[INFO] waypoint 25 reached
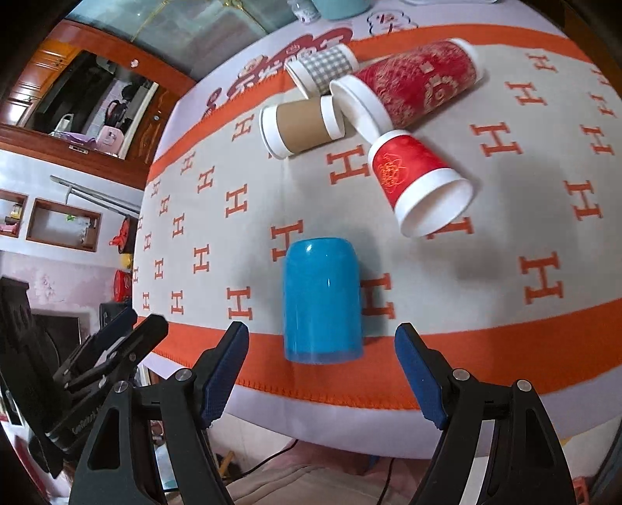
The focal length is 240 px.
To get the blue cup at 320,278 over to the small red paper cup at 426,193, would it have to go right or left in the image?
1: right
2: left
1
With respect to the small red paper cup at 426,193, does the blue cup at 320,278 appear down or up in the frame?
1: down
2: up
1
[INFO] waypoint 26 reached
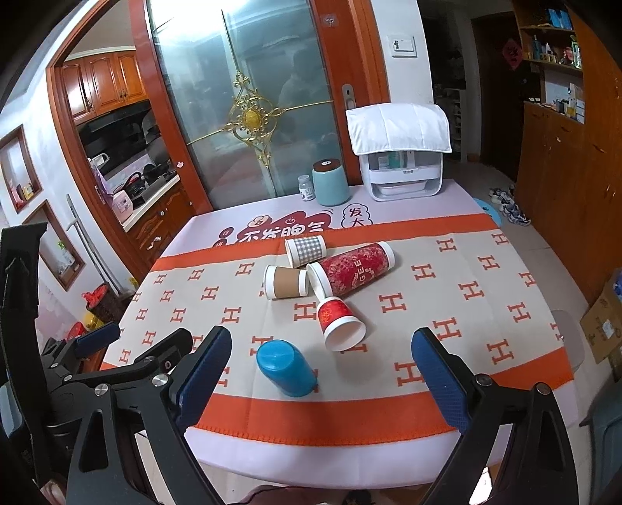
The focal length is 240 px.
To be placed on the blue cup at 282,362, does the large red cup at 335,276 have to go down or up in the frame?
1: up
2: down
2
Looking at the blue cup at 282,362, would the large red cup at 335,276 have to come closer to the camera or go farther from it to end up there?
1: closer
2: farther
1
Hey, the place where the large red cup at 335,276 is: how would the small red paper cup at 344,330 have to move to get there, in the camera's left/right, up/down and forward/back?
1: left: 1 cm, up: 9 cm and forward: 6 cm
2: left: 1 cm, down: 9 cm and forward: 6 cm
1
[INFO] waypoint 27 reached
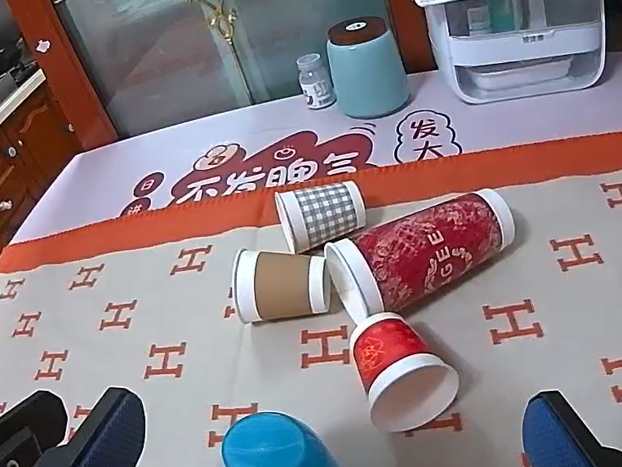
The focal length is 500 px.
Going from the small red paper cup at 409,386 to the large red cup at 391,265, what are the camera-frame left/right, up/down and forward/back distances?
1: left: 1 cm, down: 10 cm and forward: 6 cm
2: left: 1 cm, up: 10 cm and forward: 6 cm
2
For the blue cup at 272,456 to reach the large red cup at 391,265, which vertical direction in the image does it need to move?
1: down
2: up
2
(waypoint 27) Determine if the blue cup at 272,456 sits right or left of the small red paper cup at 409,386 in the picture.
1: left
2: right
1
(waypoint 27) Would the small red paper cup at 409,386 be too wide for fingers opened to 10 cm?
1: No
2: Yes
1
